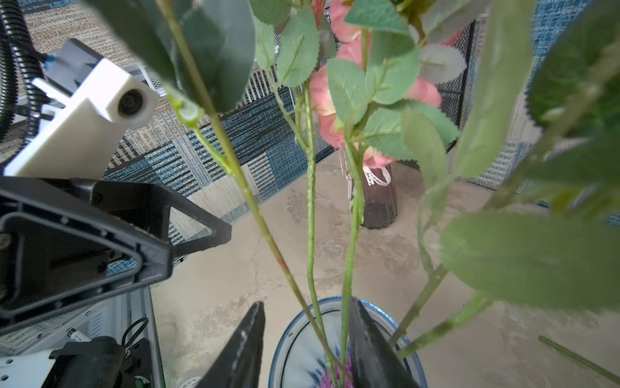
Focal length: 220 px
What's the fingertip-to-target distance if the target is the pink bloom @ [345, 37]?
5.9 inches
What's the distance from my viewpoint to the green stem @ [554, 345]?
11.2 inches
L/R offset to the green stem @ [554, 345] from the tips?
right 12.8 inches
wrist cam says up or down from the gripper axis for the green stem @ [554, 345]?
down
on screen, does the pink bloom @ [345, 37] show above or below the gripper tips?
above
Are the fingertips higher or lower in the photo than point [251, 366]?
higher
